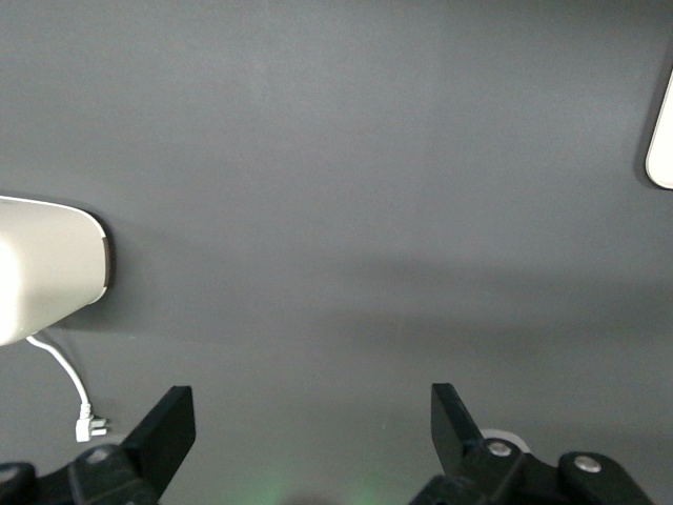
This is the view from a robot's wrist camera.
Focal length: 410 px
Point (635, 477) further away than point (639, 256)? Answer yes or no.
Yes.
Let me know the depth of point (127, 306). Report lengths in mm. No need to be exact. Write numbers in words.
Five hundred sixty-eight millimetres.
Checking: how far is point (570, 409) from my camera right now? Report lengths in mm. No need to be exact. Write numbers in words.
Five hundred seventy-nine millimetres.
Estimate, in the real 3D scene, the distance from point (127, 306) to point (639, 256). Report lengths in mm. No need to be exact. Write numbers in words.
Six hundred ninety millimetres.
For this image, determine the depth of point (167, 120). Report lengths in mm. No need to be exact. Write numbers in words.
Five hundred three millimetres.
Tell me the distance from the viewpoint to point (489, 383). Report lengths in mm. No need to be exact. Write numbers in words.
Five hundred seventy-four millimetres.
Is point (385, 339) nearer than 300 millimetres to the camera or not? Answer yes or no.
No.
